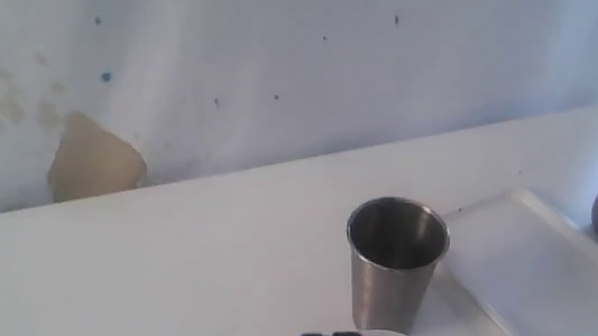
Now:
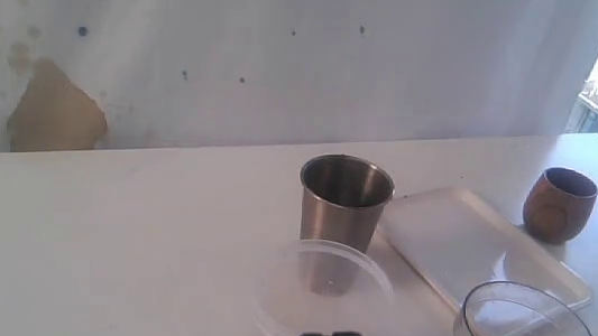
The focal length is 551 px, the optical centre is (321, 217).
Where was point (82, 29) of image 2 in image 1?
[105, 75]
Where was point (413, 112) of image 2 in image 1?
[462, 99]
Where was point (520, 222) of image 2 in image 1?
[588, 222]
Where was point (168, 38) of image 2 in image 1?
[194, 70]
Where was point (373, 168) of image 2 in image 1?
[426, 211]
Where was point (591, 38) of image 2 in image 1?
out of view
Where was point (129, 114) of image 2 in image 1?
[165, 150]
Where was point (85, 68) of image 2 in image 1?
[114, 114]
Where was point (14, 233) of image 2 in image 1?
[68, 305]
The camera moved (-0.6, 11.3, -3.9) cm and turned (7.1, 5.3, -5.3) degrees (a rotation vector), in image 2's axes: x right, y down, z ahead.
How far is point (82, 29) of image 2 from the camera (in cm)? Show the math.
Match in image 1: (105, 75)
Lens distortion: small
Without the rotation = (105, 75) rotated by (-7.1, -5.3, 5.3) degrees = (62, 120)
Shift in y = 120 - 29 = 91 px
Pixels from centre = 120 - 217 = -97 px
Depth = (focal length * move down - pixels from centre * move ahead) / shift = (551 * 11.3 - (-97) * (-3.9)) / 91 = (6226.3 - 378.3) / 91 = 5848 / 91 = 64.3 cm
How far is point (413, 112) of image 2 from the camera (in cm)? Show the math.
Match in image 1: (462, 99)
Lens distortion: small
Without the rotation = (462, 99) rotated by (-7.1, -5.3, 5.3) degrees = (414, 181)
Shift in y = 181 - 112 = 69 px
Pixels from centre = 181 - 217 = -36 px
Depth = (focal length * move down - pixels from centre * move ahead) / shift = (551 * 11.3 - (-36) * (-3.9)) / 69 = (6226.3 - 140.4) / 69 = 6085.9 / 69 = 88.2 cm
